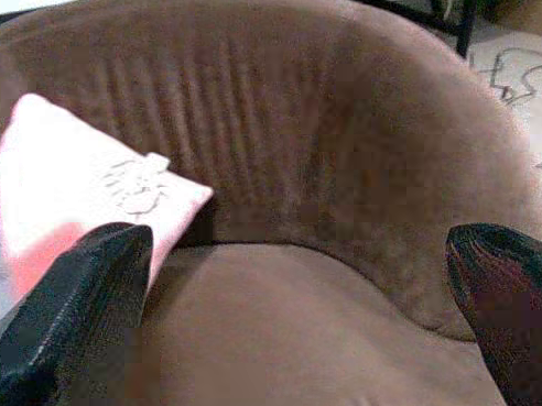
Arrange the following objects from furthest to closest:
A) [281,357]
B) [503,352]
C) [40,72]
[40,72] → [281,357] → [503,352]

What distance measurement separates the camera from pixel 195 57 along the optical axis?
2.038ft

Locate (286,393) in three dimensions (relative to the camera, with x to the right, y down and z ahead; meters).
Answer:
(0.017, 0.204, 0.479)

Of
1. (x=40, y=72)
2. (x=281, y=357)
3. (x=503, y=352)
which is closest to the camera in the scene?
(x=503, y=352)

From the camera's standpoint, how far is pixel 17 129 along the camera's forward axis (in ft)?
1.832

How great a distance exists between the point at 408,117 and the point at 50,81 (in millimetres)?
474

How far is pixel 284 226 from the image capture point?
0.669m

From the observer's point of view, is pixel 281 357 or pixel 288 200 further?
pixel 288 200

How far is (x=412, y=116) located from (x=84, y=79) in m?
0.438

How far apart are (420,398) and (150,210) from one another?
36.9 cm

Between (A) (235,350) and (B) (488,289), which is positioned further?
(A) (235,350)

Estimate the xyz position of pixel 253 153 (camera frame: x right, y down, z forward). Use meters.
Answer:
(-0.025, -0.069, 0.634)

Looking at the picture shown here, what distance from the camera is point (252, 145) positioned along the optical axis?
2.071ft

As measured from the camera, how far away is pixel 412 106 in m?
0.512

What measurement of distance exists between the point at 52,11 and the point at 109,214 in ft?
1.122

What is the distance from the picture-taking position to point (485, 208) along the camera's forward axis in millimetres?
449

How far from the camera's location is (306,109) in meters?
0.602

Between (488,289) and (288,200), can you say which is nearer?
(488,289)

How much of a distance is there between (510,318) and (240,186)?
22.77 inches

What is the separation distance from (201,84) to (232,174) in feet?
0.439

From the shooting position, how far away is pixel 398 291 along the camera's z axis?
0.557 meters

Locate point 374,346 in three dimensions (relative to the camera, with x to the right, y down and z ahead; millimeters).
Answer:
(120, 168, 526)

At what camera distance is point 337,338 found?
53.5cm
